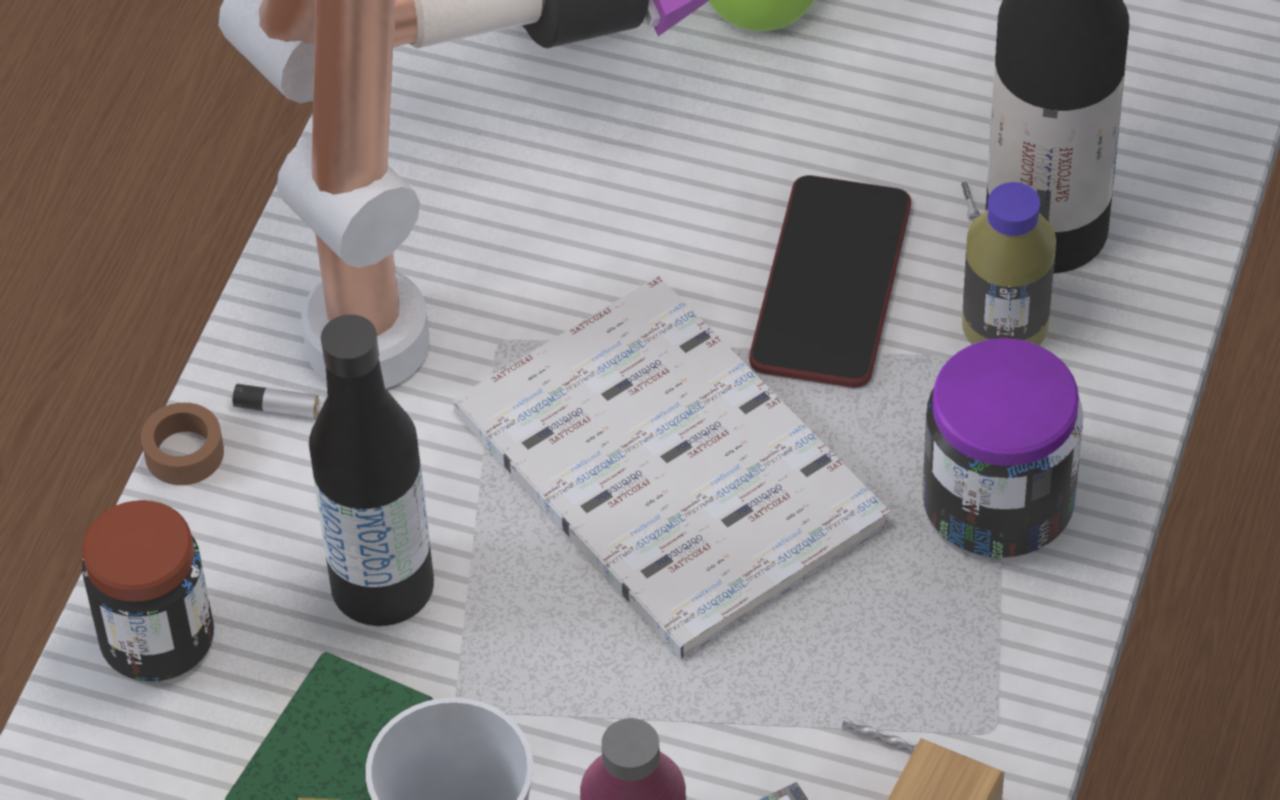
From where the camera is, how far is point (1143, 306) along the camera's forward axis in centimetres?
245.1

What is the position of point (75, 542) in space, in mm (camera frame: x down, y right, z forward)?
(113, -446, 3208)

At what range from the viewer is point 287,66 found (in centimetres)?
230.4

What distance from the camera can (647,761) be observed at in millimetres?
2084

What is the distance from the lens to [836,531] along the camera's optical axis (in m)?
2.340

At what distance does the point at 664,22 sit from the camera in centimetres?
238.6

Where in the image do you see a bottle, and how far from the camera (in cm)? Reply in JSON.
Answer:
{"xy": [1009, 268], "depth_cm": 236.5}

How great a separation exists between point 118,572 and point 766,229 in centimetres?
49.0

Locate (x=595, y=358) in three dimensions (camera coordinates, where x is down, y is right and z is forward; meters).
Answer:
(-0.025, -0.027, 2.420)

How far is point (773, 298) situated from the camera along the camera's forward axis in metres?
2.451

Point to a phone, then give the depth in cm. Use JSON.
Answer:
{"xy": [830, 281], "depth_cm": 245.8}

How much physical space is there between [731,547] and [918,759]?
19.9 centimetres

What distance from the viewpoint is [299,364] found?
2.441 meters

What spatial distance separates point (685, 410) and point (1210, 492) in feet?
3.015

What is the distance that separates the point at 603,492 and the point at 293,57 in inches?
12.17

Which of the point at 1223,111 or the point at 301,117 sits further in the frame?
the point at 301,117

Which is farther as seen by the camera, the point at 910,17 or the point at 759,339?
the point at 910,17

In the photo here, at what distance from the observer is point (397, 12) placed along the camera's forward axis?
233.7 centimetres

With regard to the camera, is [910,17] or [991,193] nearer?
[991,193]
